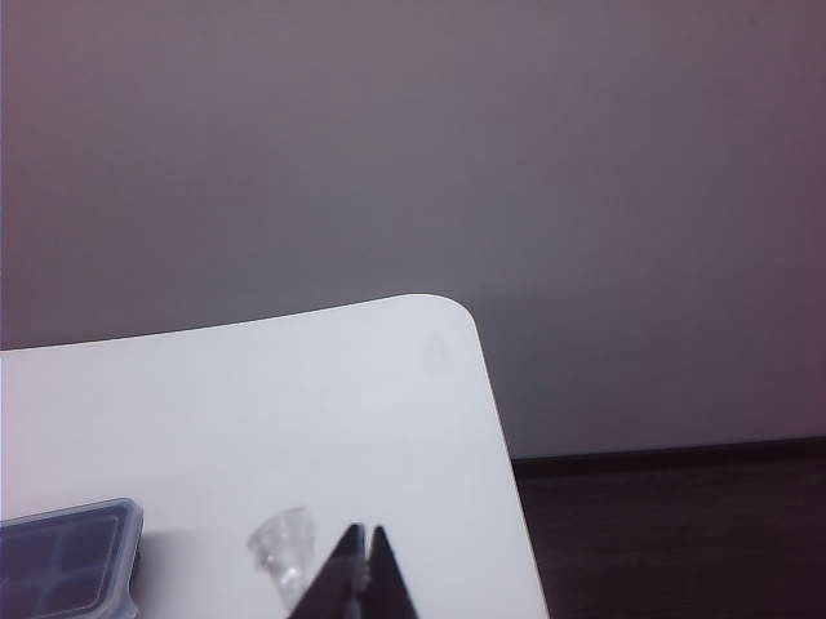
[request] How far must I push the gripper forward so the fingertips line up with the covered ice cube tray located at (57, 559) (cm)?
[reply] 11.6 cm
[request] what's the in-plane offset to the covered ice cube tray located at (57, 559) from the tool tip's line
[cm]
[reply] Left: 17.2 cm and down: 17.5 cm
